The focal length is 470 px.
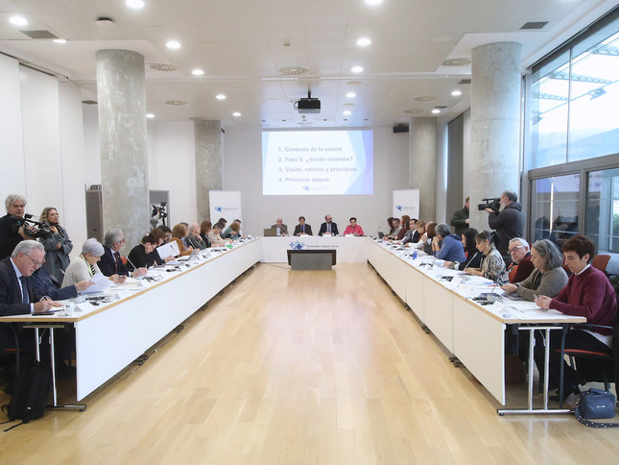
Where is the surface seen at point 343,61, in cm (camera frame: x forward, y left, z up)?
(781, -55, 280)

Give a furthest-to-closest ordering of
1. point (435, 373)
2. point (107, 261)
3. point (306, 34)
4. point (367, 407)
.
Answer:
point (306, 34)
point (107, 261)
point (435, 373)
point (367, 407)

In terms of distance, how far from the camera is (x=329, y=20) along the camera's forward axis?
5955 millimetres

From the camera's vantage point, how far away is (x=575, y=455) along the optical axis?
2.70 m

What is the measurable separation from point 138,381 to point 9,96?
578 centimetres

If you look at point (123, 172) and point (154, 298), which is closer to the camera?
point (154, 298)

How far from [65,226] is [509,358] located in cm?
796

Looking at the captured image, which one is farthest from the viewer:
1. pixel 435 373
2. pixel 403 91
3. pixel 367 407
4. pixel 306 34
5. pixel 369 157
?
pixel 369 157

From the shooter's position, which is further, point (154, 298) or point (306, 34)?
point (306, 34)

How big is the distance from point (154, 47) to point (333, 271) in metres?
5.68

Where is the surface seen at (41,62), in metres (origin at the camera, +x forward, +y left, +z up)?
(7.68, 4.42, 2.80)

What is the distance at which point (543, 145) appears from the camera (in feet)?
27.6

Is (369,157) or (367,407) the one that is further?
(369,157)

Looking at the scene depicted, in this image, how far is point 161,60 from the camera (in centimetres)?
750

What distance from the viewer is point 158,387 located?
3724mm

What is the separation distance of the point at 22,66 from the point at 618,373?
893 centimetres

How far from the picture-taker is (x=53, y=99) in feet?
27.7

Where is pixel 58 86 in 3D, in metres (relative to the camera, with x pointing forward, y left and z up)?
(8.55, 4.61, 2.67)

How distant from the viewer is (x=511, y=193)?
19.4 feet

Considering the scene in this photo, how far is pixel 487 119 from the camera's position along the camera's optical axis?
7065 mm

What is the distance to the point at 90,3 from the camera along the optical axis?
5242 millimetres

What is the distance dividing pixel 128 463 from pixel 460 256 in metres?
4.67

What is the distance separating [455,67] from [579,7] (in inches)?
104
